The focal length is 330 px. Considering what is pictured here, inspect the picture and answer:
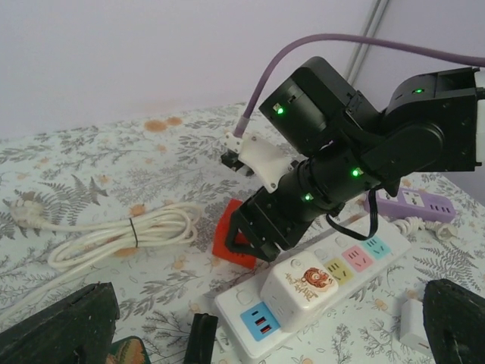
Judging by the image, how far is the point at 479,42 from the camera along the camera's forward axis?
0.611m

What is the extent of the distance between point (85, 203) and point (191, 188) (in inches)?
5.91

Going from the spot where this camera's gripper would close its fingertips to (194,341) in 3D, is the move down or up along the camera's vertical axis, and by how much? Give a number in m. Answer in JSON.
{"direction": "down", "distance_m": 0.122}

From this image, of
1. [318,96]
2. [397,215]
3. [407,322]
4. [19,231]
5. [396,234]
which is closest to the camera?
[318,96]

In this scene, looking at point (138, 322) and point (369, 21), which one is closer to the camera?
point (138, 322)

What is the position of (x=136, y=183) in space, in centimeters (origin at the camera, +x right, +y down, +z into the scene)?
(-16.1, 0.3, 51.0)

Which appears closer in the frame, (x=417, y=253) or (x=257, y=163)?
(x=257, y=163)

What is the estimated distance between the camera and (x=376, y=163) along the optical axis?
25.4cm

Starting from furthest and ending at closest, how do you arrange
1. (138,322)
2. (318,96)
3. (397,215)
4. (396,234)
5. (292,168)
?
(397,215) > (396,234) > (138,322) > (292,168) > (318,96)

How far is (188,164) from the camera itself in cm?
56.2

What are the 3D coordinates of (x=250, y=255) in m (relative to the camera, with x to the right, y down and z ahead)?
(0.010, 0.083, 0.374)

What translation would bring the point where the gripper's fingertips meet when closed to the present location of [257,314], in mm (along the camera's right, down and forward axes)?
(9, 110, 263)

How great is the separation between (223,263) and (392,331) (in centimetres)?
23.2

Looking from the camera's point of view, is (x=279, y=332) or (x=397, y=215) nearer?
(x=279, y=332)

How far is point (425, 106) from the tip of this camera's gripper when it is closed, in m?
0.192

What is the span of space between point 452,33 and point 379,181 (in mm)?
583

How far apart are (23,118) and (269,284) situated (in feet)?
1.505

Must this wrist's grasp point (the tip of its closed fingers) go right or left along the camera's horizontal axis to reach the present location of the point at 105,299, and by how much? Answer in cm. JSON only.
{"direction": "left", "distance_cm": 4.5}

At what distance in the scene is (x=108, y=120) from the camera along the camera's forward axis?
60.4 cm

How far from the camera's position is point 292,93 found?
0.882ft

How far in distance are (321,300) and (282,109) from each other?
7.43 inches

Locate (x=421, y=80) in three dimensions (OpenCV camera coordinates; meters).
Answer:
(0.140, -0.080, 0.248)

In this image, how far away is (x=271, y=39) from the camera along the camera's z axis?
2.195 ft

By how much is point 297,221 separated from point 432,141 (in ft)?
0.513

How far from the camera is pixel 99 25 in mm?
489

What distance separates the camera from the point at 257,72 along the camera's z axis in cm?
71.0

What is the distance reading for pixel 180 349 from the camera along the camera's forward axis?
349mm
